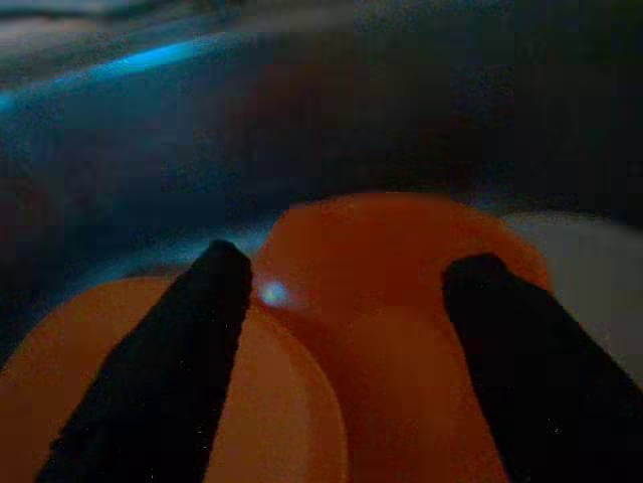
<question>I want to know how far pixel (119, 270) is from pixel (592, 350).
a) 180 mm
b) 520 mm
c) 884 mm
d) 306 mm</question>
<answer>d</answer>
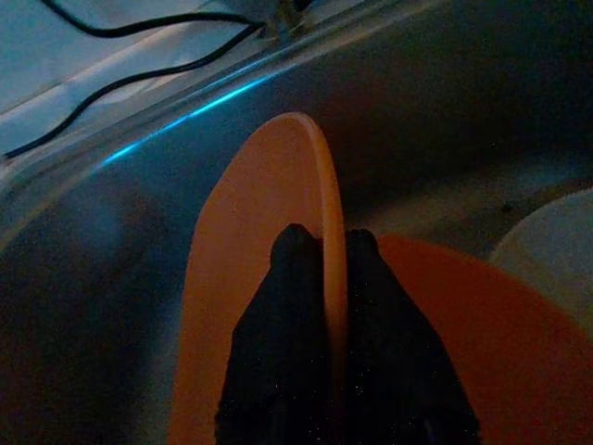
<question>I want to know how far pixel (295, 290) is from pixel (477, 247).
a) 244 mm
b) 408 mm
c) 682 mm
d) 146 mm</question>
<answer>a</answer>
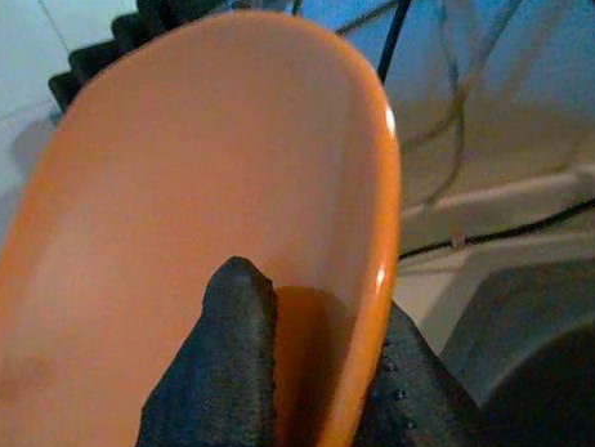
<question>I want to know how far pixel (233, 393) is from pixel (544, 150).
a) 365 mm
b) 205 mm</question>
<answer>a</answer>
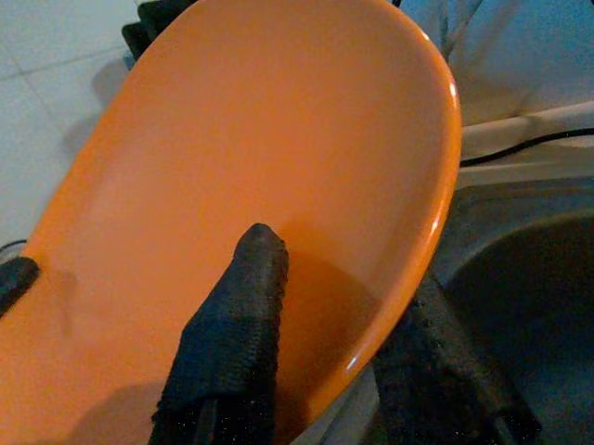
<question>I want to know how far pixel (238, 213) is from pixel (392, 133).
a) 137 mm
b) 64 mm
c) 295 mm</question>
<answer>b</answer>
